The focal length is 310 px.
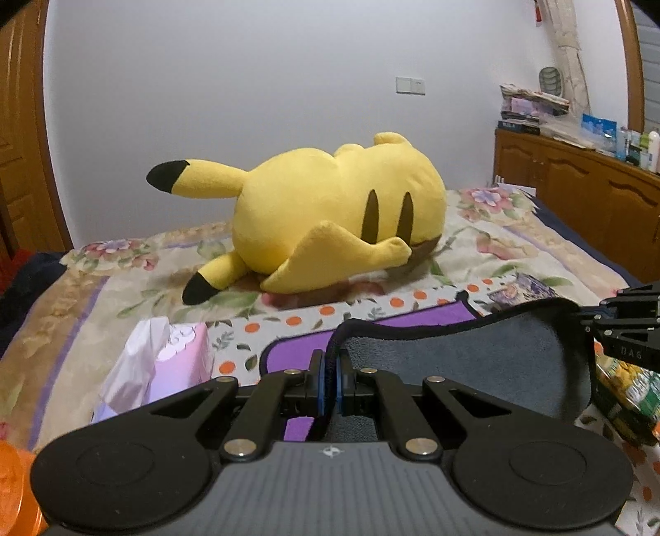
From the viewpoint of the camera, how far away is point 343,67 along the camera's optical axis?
4.032 ft

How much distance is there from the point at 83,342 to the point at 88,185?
137.6 centimetres

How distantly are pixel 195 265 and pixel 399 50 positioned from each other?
146.5 centimetres

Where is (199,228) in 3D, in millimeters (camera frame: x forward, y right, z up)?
(769, -364, 156)

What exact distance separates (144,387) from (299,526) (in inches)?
9.03

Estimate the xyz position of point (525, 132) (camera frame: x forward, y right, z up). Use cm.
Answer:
(131.1, 107.5, 86.0)

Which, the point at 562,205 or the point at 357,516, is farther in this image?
the point at 562,205

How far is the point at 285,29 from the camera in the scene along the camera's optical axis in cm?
106.9

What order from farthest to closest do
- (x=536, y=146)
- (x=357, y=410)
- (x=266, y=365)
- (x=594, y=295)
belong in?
(x=536, y=146) → (x=594, y=295) → (x=266, y=365) → (x=357, y=410)

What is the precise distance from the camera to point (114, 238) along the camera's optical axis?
1372mm

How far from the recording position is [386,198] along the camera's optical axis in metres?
0.482

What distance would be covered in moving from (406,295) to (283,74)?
4.279ft

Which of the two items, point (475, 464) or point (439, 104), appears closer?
point (475, 464)

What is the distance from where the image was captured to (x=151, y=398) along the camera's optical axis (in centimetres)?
21.7

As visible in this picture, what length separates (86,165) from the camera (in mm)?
1128

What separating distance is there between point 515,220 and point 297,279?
686mm

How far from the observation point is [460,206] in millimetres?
822

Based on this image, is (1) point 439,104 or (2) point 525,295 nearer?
(2) point 525,295

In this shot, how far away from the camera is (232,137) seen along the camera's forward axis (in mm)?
1296

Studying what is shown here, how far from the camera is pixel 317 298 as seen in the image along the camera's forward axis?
0.479 m

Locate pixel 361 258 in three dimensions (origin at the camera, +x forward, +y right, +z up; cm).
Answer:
(43.7, 4.0, 3.9)

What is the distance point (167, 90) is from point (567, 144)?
76.57 inches

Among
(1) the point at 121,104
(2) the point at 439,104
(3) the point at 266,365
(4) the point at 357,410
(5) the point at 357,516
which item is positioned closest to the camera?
(5) the point at 357,516
